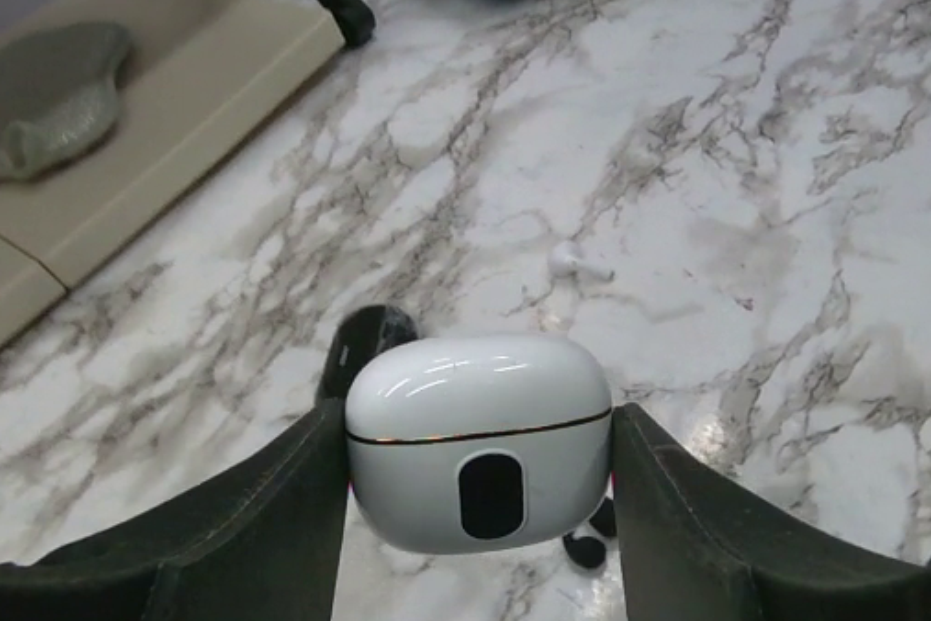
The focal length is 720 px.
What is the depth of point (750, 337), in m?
0.318
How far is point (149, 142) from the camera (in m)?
0.412
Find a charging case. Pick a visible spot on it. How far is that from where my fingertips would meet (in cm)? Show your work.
Where the fingertips would meet: pixel (482, 423), depth ≈ 14.9 cm
Charging case: pixel (478, 434), depth ≈ 13.2 cm
Ahead = object depth - fingertip depth = 13.2 - 14.9 = -1.7 cm
Right of the fingertips ≈ 0.0 cm
Down from the fingertips ≈ 0.0 cm
Total distance = √(ahead² + right² + down²) = √((-1.7)² + 0.0² + 0.0²) = 1.7 cm
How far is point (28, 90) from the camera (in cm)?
43.4
